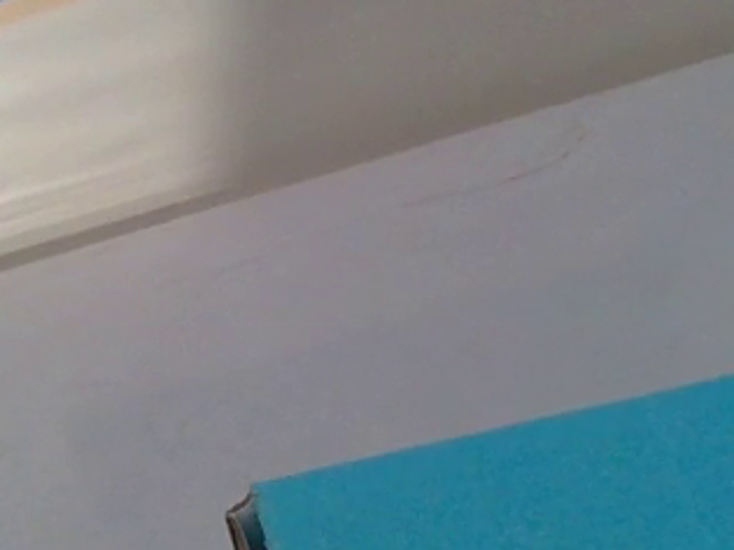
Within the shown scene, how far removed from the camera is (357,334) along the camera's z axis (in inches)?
14.33

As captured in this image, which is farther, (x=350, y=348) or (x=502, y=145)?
(x=502, y=145)

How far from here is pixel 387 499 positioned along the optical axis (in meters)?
0.072

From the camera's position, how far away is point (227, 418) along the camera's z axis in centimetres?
33.2

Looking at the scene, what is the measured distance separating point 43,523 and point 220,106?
26.0 centimetres

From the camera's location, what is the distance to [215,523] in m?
0.288

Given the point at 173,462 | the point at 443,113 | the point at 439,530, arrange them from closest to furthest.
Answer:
the point at 439,530 < the point at 173,462 < the point at 443,113

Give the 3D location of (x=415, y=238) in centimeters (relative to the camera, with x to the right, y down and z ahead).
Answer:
(2.1, -1.6, 42.1)

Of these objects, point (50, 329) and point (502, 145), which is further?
point (502, 145)

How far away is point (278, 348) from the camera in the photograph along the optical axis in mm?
365

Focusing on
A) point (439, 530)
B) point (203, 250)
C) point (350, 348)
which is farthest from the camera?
point (203, 250)

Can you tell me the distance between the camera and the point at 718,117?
1.534 ft

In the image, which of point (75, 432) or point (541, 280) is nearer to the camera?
point (75, 432)

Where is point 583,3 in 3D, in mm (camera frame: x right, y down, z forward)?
(118, -149, 520)

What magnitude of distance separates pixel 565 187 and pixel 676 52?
167 mm

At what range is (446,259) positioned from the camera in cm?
40.1

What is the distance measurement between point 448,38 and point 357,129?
2.72 inches

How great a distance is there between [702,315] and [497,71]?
231 mm

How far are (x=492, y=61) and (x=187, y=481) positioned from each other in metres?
0.314

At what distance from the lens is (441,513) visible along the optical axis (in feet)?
0.234

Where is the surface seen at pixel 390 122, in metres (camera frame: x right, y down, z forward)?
(0.012, -0.086, 0.521)

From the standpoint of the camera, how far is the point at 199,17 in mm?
466

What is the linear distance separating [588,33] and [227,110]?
207mm
